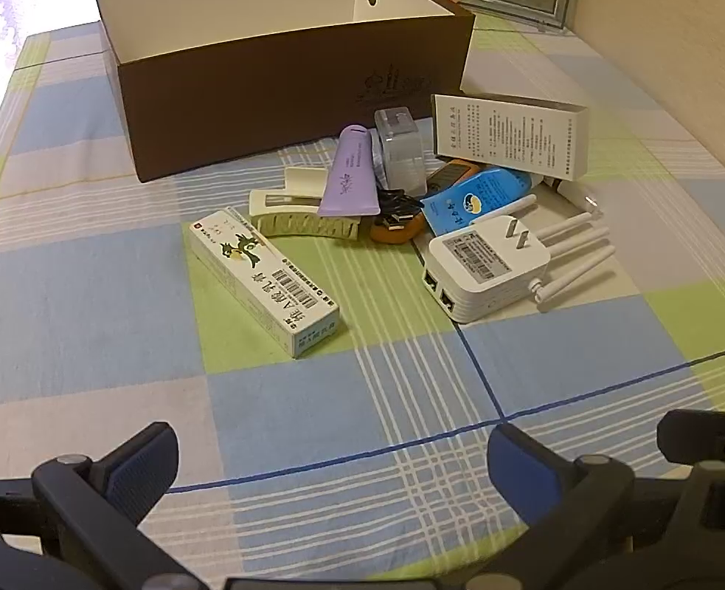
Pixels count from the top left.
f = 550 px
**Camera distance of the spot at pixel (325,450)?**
0.314 meters

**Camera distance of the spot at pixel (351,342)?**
0.367 meters

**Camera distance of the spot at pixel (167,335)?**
0.353 meters

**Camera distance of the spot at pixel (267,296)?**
0.351 meters

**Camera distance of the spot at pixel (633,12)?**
0.664 meters

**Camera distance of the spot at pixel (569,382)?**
0.361 meters

